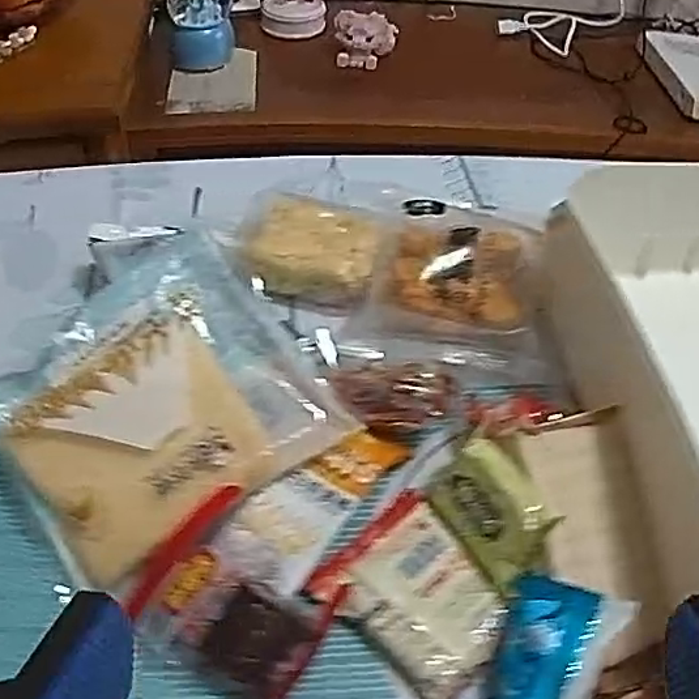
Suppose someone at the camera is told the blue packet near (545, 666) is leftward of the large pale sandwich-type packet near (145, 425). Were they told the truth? no
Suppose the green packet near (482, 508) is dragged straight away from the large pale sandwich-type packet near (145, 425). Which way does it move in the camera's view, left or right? right
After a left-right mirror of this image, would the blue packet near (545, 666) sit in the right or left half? left
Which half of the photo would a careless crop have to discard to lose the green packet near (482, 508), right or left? right
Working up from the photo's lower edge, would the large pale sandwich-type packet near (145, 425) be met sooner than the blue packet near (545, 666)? no
